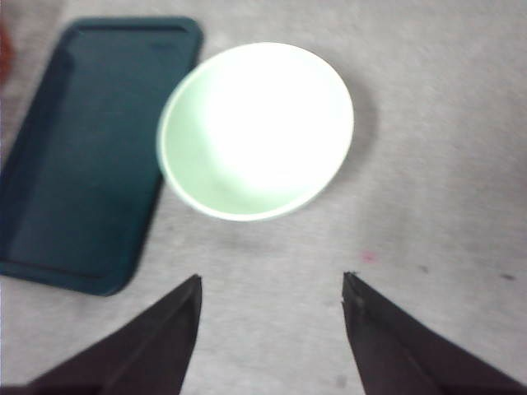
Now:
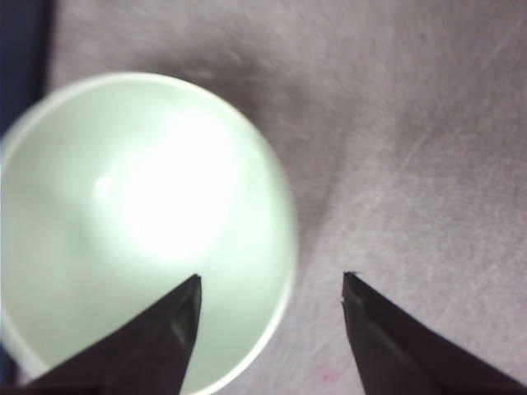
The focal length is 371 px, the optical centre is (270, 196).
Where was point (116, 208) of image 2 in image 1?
[228, 148]
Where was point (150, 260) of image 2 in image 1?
[247, 179]
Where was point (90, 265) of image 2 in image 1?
[209, 177]
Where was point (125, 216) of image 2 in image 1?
[233, 153]
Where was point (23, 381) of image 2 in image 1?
[141, 267]
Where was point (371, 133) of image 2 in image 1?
[398, 99]
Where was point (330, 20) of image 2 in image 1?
[370, 43]
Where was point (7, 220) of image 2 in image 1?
[177, 124]
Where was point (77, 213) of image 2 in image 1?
[207, 143]
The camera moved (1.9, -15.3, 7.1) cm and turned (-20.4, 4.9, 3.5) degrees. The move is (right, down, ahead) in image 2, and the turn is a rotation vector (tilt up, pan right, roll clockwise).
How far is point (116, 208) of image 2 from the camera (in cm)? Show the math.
In image 1: (228, 148)
Lens distortion: small
Without the rotation = (228, 148) rotated by (20.4, -4.9, -3.5) degrees = (180, 3)
Disparity in y = 3 - 208 = -205 px
Pixels from centre = 3 - 196 = -193 px
Depth = (focal length * move down - pixels from centre * move ahead) / disparity = (371 * (-15.3) - (-193) * 7.1) / (-205) = (-5676.3 - (-1370.3)) / (-205) = -4306 / (-205) = 21.0 cm
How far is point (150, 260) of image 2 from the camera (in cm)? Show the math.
In image 1: (247, 179)
Lens distortion: small
Without the rotation = (247, 179) rotated by (20.4, -4.9, -3.5) degrees = (206, 40)
Disparity in y = 40 - 260 = -220 px
Pixels from centre = 40 - 196 = -156 px
Depth = (focal length * move down - pixels from centre * move ahead) / disparity = (371 * (-15.3) - (-156) * 7.1) / (-220) = (-5676.3 - (-1107.6)) / (-220) = -4568.7 / (-220) = 20.8 cm
